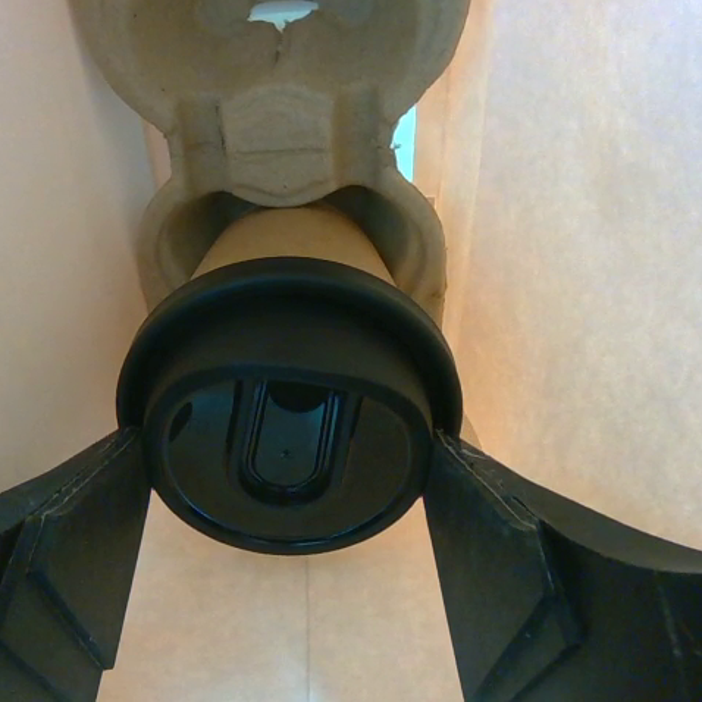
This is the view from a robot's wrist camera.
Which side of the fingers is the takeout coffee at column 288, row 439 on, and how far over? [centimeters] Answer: 0.3 to the right
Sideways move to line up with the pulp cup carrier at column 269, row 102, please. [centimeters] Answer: 0.3 to the left
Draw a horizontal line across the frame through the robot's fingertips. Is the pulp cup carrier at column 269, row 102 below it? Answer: no
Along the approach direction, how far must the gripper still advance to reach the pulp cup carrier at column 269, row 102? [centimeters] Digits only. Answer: 9.3
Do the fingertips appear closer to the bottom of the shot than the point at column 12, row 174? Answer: yes
